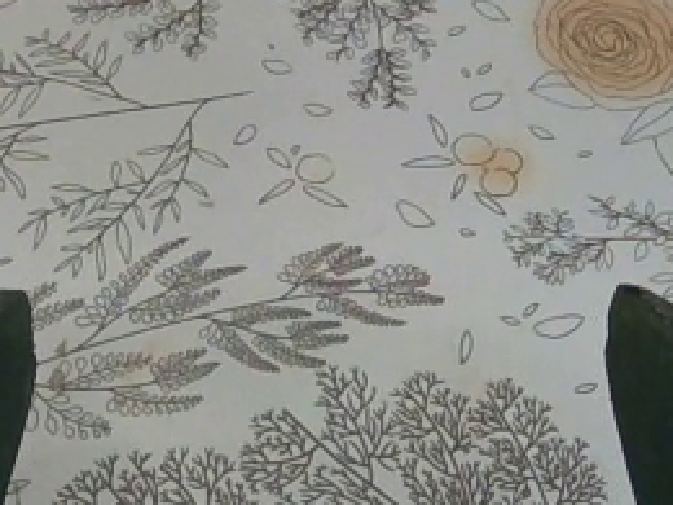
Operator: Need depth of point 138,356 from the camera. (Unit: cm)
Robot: 20.3
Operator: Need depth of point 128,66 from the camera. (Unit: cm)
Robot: 23.3
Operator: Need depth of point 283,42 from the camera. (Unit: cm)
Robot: 24.0
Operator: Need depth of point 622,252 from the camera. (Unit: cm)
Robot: 22.3
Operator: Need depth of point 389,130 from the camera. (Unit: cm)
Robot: 23.1
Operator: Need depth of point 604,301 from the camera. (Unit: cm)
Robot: 21.7
